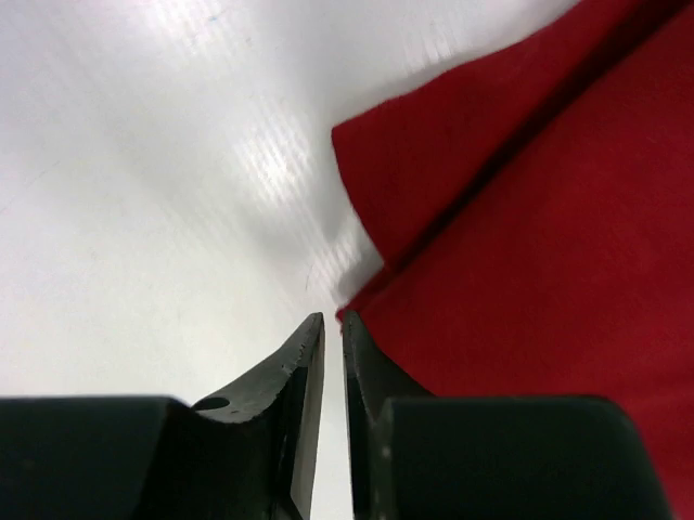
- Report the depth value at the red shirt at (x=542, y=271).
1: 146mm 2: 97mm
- 1
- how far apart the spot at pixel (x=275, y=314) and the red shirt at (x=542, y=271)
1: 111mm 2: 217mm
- 1
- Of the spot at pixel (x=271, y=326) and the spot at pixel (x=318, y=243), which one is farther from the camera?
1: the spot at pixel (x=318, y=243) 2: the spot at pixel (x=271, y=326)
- 2
